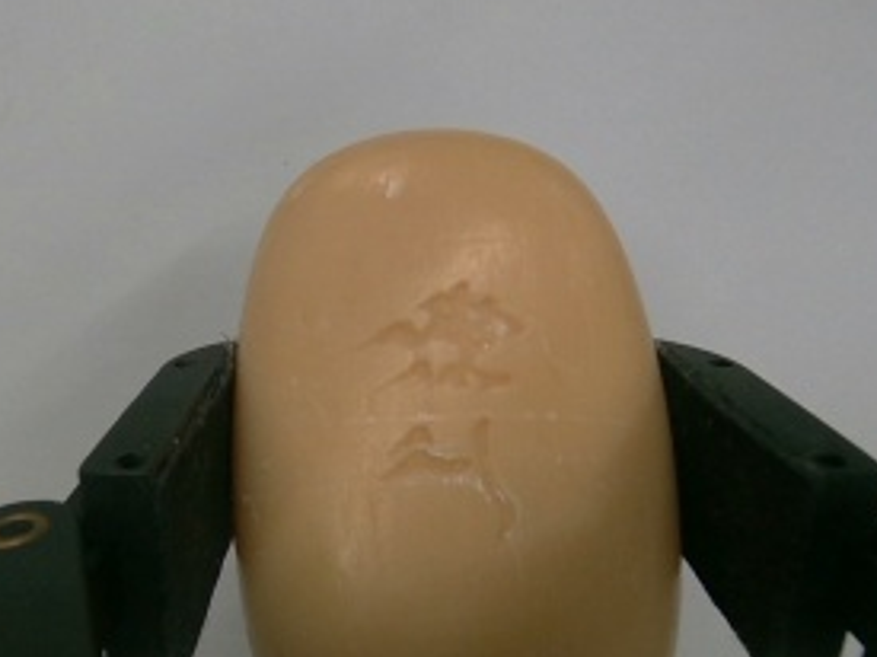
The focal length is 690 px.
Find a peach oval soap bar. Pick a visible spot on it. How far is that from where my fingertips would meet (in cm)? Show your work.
Where the fingertips would meet: pixel (429, 397), depth ≈ 11.4 cm
Peach oval soap bar: pixel (457, 479), depth ≈ 7.3 cm
Ahead = object depth − fingertip depth = 7.3 − 11.4 = -4.1 cm
Right of the fingertips ≈ 0.0 cm
Down from the fingertips ≈ 0.6 cm
Straight-line distance = √(ahead² + right² + down²) = √((-4.1)² + 0.0² + 0.6²) = 4.1 cm
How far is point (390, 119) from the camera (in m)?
0.19
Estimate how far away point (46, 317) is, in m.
0.17
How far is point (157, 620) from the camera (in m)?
0.07
